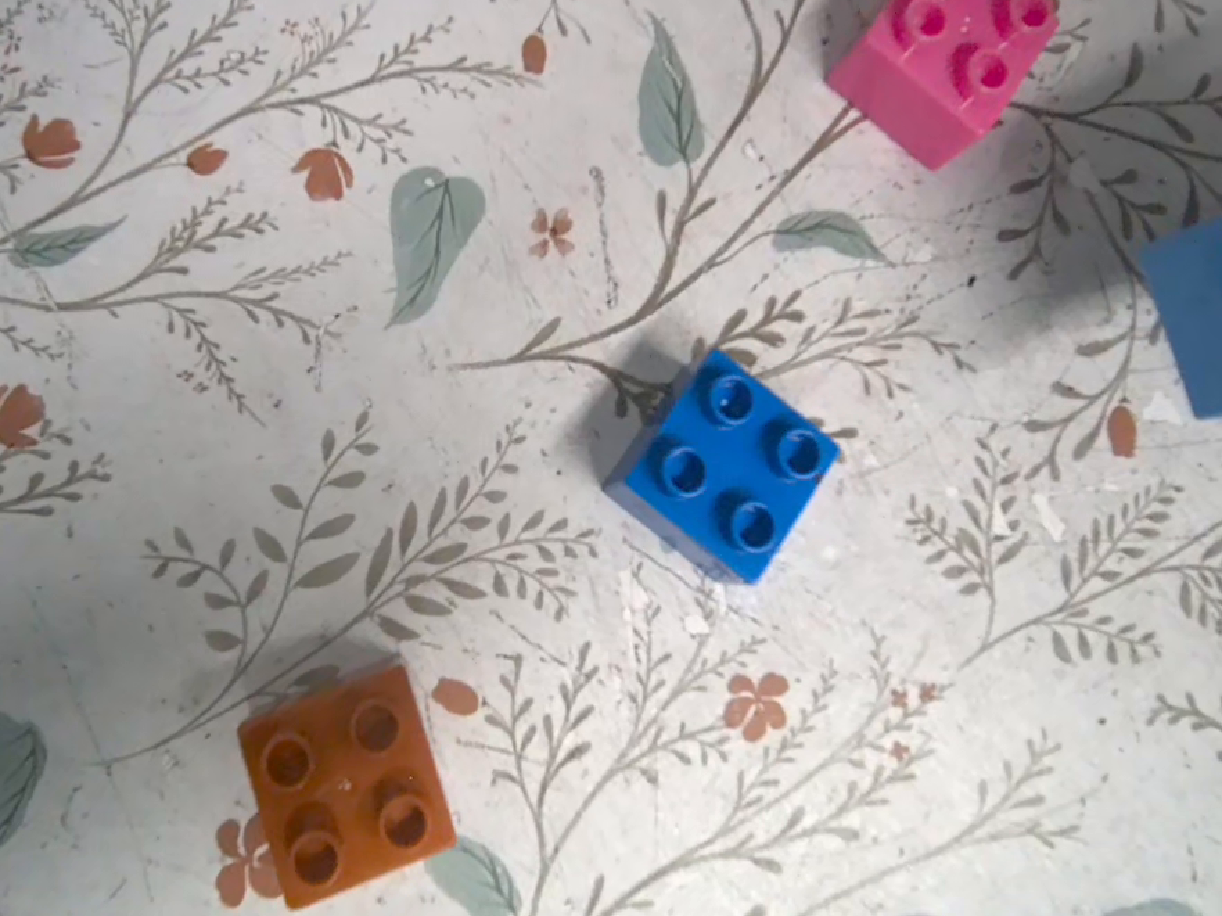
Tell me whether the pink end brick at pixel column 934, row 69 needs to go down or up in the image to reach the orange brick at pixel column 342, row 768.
down
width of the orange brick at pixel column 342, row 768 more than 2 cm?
Yes.
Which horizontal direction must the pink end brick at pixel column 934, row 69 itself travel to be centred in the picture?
left
